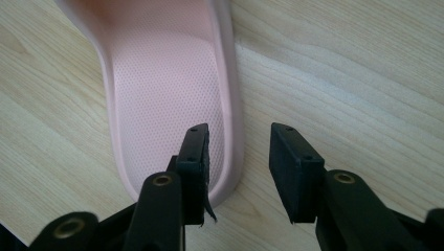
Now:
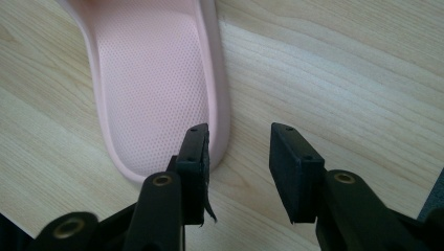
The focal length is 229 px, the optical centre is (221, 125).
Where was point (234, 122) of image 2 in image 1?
[247, 149]
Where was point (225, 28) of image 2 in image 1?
[242, 52]
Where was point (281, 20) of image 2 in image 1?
[298, 47]
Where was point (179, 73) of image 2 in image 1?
[196, 101]
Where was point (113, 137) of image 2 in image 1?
[126, 163]
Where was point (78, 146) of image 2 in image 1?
[87, 165]
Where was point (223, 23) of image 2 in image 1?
[240, 47]
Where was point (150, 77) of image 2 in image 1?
[165, 104]
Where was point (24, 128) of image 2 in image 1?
[34, 143]
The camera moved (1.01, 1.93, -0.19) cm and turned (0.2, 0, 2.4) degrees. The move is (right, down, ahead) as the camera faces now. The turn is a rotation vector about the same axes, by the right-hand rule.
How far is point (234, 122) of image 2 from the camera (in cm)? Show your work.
Match in image 1: (247, 149)
Lens distortion: small
Corrected for the turn = (247, 149) rotated by (-0.2, 0, -2.4) degrees = (248, 149)
Parallax in y = 149 − 122 = 27 px
Pixels from centre = 149 − 125 = 24 px
Depth = (focal length × move down − pixels from centre × move ahead) ÷ parallax = (229 × 1.93 − 24 × (-0.19)) ÷ 27 = (441.97 − (-4.56)) ÷ 27 = 446.53 ÷ 27 = 16.5 cm
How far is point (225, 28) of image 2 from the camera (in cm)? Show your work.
Match in image 1: (242, 52)
Lens distortion: small
Corrected for the turn = (242, 52) rotated by (-0.2, 0, -2.4) degrees = (239, 52)
Parallax in y = 52 − 28 = 24 px
Pixels from centre = 52 − 125 = -73 px
Depth = (focal length × move down − pixels from centre × move ahead) ÷ parallax = (229 × 1.93 − (-73) × (-0.19)) ÷ 24 = (441.97 − 13.87) ÷ 24 = 428.1 ÷ 24 = 17.8 cm
